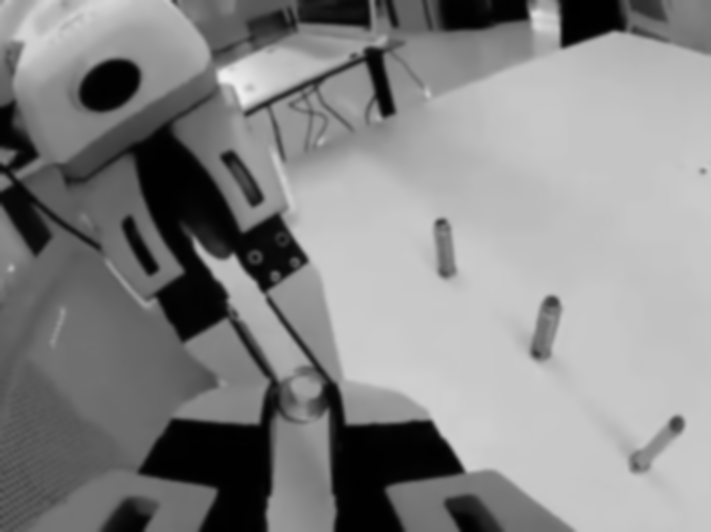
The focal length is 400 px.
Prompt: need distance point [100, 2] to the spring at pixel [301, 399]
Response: 142 millimeters.

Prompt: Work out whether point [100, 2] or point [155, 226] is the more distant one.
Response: Point [155, 226].

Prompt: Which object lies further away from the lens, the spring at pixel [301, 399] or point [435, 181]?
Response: Point [435, 181].

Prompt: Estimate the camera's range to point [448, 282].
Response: 353 millimeters.

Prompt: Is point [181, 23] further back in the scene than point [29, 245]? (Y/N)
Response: N.

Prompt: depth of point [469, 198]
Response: 437 millimeters.

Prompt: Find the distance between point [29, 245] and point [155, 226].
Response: 2446 millimeters.

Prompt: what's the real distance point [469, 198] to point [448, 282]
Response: 131 millimeters.

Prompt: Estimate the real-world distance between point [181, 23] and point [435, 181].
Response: 407 millimeters.

